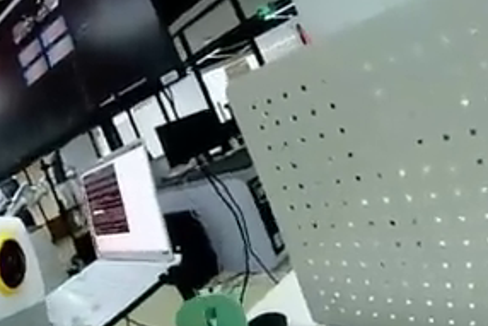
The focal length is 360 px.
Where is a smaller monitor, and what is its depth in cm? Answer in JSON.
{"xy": [195, 133], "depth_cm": 287.6}
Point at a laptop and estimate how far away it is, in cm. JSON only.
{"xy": [123, 210], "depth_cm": 78.4}
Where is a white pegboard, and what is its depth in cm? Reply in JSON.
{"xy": [480, 193], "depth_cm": 24.9}
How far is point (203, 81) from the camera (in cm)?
478.8
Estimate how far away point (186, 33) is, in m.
4.639
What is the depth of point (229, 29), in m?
4.153
